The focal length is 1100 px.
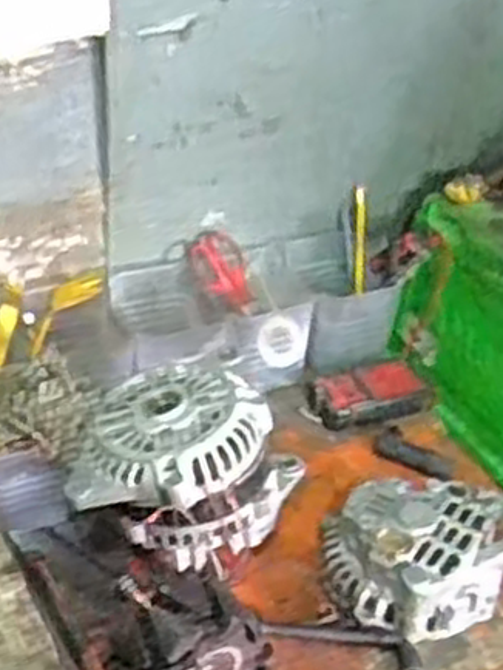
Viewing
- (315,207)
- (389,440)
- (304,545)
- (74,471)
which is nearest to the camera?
(74,471)

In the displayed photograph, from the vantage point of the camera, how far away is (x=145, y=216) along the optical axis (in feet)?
3.37

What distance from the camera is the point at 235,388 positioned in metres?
0.83

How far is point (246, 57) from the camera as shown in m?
0.98

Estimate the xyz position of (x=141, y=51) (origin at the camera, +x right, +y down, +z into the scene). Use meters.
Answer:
(-0.091, -0.230, 0.934)

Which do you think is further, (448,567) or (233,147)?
(233,147)

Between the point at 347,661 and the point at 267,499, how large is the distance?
5.38 inches

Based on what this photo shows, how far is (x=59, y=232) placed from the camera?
3.306 feet

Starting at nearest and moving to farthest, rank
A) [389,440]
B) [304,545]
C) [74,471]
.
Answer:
1. [74,471]
2. [304,545]
3. [389,440]

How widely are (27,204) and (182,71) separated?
0.576 ft

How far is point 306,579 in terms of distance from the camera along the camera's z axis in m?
0.88

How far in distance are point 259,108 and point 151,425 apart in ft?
1.14

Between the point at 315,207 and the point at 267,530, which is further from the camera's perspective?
the point at 315,207

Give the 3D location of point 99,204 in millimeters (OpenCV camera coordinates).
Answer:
(-137, -116, 1007)

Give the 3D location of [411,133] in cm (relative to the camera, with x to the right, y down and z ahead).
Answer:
(15.7, -19.7, 114.0)

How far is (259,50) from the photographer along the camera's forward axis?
98.4 centimetres

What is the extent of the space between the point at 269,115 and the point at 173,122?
9.5 centimetres

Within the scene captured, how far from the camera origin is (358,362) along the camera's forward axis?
43.29 inches

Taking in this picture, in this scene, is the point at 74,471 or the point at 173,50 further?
the point at 173,50

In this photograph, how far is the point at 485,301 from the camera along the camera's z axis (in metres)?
1.07

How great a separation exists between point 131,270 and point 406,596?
0.41m

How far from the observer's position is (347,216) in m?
1.12

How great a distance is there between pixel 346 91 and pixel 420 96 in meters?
0.09
